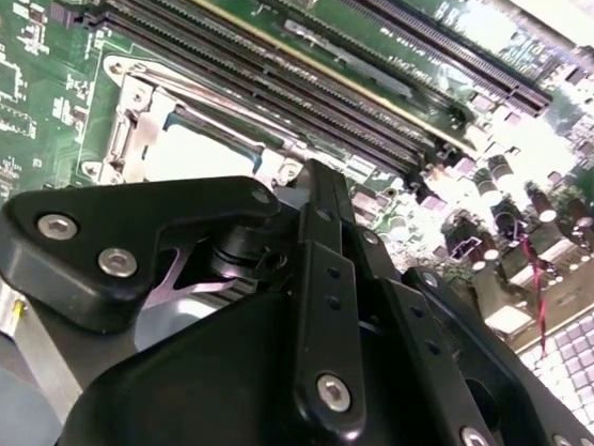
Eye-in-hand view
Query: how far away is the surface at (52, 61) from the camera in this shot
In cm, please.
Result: 17 cm
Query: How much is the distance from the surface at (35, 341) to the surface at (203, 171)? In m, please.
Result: 0.12 m
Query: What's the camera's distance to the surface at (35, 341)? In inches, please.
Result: 3 in
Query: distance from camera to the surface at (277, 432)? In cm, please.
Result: 6 cm
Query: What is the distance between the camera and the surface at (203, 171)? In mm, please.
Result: 185 mm
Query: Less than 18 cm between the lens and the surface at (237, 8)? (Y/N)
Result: Y
